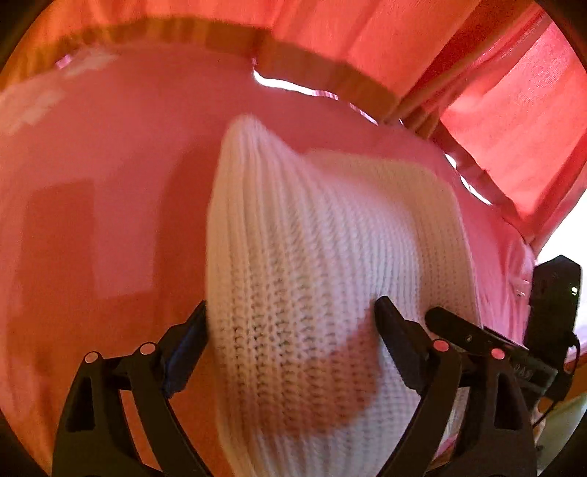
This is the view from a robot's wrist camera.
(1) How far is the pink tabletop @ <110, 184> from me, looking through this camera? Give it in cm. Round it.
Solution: 13 cm
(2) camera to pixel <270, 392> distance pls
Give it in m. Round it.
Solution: 0.08 m
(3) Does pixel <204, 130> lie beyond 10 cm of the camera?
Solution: Yes
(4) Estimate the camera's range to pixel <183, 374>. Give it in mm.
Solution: 68 mm
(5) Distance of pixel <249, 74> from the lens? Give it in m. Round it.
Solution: 0.29 m
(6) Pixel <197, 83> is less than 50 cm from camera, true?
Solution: Yes
